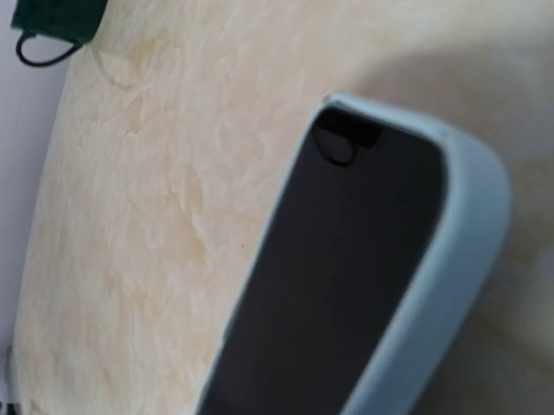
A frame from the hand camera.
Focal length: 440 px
(1) Which has more distance from the camera: point [273, 308] or point [125, 181]? Return JSON.
Solution: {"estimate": "point [125, 181]"}
(2) Which is at less depth: point [216, 41] or point [408, 127]? Return JSON.
Solution: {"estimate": "point [408, 127]"}
(3) between point [338, 54] and point [467, 214] which is further from camera
Return JSON.
Solution: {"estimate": "point [338, 54]"}
(4) So how far away from us is point [440, 322] in this picture (metres)? Roughly is fine. Return JSON.
Solution: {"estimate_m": 0.07}
(5) What distance separates point [338, 54] from point [408, 127] (metres)? Roughly is fine. Return JSON.
Solution: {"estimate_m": 0.06}
